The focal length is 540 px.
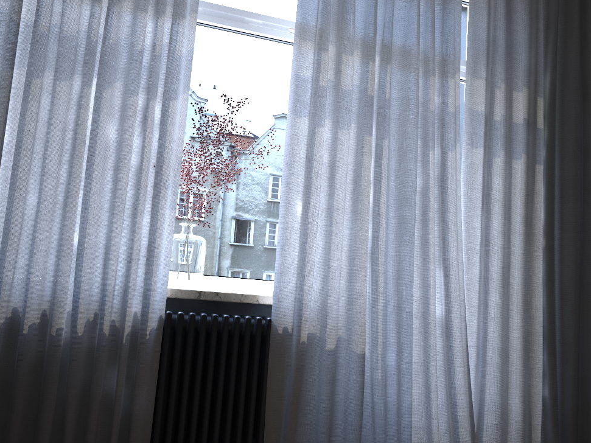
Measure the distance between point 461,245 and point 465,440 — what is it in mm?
865

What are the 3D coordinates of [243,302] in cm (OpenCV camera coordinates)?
(-23, 35, 234)

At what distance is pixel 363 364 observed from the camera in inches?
89.4

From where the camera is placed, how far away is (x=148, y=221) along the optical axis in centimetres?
216

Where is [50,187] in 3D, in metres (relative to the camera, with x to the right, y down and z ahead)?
(-0.91, -0.13, 2.02)

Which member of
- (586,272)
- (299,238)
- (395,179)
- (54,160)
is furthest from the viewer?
(586,272)

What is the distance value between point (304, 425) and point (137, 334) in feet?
2.55

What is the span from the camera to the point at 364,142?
2408 mm

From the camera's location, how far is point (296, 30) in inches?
96.0

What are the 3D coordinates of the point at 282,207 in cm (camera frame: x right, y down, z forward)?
(-6, -6, 232)

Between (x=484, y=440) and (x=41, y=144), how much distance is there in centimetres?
225

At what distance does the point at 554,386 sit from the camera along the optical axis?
2.54m

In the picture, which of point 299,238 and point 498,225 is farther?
point 498,225

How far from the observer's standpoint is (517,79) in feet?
8.85

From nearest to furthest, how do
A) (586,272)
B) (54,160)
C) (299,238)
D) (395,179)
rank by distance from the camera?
(54,160) → (299,238) → (395,179) → (586,272)

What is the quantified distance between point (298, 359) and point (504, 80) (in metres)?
1.73

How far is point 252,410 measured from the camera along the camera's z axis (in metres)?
2.19

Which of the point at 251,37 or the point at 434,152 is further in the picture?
the point at 251,37

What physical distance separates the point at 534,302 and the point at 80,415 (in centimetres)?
205

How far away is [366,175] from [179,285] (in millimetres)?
936

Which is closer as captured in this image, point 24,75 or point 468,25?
point 24,75

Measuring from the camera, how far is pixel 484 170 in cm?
261

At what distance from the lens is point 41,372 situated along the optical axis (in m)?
1.97
